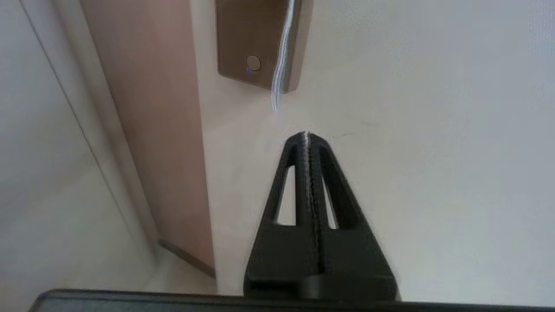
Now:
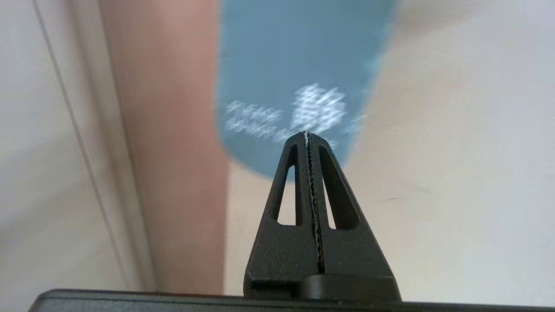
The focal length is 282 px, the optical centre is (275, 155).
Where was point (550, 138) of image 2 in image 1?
[464, 70]
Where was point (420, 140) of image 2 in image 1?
[363, 76]
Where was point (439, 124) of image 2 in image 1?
[377, 61]
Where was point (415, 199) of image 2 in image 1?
[363, 131]
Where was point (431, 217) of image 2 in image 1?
[377, 146]
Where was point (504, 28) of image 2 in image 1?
out of view
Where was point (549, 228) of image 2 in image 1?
[467, 148]
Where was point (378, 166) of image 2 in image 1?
[331, 102]
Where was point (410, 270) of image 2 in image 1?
[364, 194]
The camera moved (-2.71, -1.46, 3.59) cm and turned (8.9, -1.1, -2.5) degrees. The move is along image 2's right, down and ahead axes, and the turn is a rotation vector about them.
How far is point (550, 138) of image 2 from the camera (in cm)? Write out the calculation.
In image 1: (464, 70)
Lens distortion: small
Without the rotation = (464, 70) rotated by (-8.9, 1.1, 2.5) degrees = (468, 123)
Disparity in x = 468 - 550 = -82 px
Pixels from centre = 468 - 275 = 193 px
Depth = (focal length * move right - pixels from centre * move ahead) / disparity = (282 * (-2.71) - 193 * 3.59) / (-82) = (-764.22 - 692.87) / (-82) = -1457.09 / (-82) = 17.8 cm
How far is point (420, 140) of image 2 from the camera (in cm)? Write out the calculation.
In image 1: (363, 76)
Lens distortion: small
Without the rotation = (363, 76) rotated by (-8.9, 1.1, 2.5) degrees = (369, 125)
Disparity in x = 369 - 420 = -51 px
Pixels from centre = 369 - 275 = 94 px
Depth = (focal length * move right - pixels from centre * move ahead) / disparity = (282 * (-2.71) - 94 * 3.59) / (-51) = (-764.22 - 337.46) / (-51) = -1101.68 / (-51) = 21.6 cm
